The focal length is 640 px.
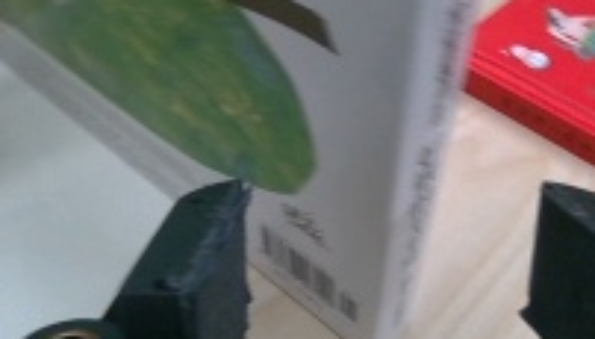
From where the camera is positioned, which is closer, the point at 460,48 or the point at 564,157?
the point at 460,48

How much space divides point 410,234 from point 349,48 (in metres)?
0.04

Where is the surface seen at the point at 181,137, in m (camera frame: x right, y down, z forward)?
(-0.029, -0.008, 0.164)

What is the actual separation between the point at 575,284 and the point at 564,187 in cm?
1.6

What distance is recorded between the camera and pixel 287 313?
0.548 ft

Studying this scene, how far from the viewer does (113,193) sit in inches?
7.61

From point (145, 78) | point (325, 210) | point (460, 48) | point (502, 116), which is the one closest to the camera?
point (460, 48)

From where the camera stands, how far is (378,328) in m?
0.15

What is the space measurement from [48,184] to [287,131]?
99 mm

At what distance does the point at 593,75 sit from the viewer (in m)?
0.21

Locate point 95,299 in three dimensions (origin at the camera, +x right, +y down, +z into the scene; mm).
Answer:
(-52, 34, 169)

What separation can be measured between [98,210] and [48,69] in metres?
0.05

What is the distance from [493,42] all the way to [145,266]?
0.602ft

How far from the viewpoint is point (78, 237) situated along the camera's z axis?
0.599 feet

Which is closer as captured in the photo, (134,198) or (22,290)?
(22,290)

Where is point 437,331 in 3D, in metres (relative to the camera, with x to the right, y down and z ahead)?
(0.036, 0.042, 0.163)

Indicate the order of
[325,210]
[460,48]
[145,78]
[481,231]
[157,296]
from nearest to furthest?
[157,296] < [460,48] < [325,210] < [145,78] < [481,231]

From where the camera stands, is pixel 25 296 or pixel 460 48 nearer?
pixel 460 48

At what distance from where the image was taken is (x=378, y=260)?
0.432 feet

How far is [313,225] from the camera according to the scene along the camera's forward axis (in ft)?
0.47

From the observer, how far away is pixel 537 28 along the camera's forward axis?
0.23 m

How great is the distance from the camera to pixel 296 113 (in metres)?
0.12
